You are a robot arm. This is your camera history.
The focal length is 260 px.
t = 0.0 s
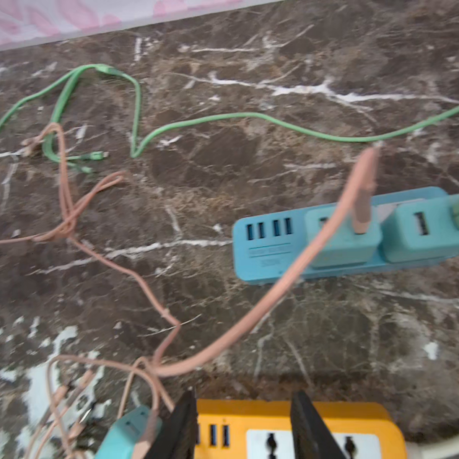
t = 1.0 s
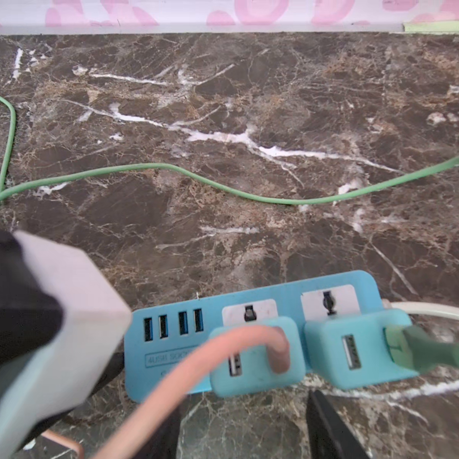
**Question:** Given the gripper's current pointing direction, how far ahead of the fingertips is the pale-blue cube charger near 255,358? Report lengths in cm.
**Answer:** 1.1 cm

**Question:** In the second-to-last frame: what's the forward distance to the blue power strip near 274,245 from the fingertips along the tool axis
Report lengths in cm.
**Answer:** 11.4 cm

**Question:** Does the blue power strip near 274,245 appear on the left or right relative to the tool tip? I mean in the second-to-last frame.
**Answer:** right

